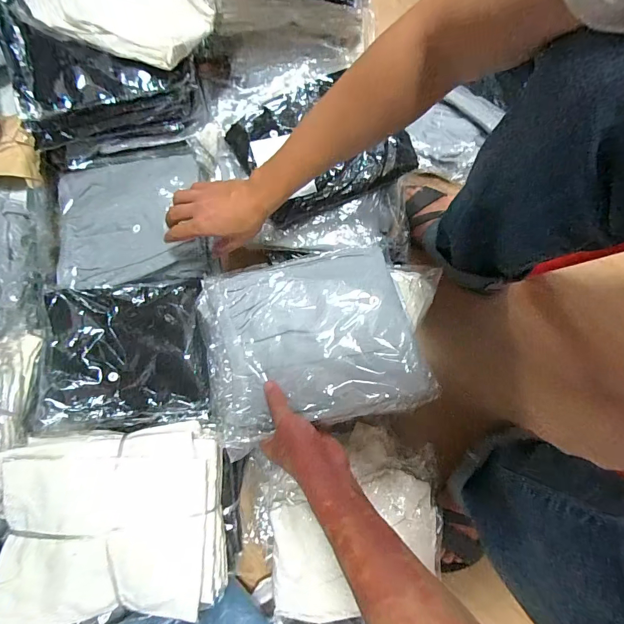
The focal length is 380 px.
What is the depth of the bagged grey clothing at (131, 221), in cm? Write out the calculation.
Opposite edges: (58, 244), (205, 244)
Real span ≈ 24.2 cm
Apparent span = 205 - 58 = 147 px
Depth = focal length × real span / apparent span = 380 × 24.2 / 147 = 62.6 cm
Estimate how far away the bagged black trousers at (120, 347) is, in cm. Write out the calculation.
Opposite edges: (43, 357), (206, 356)
Real span ≈ 23.7 cm
Apparent span = √((206 - 43)² + (357 - 356)²) = 163 px
Depth = focal length × real span / apparent span = 380 × 23.7 / 163 = 55.3 cm
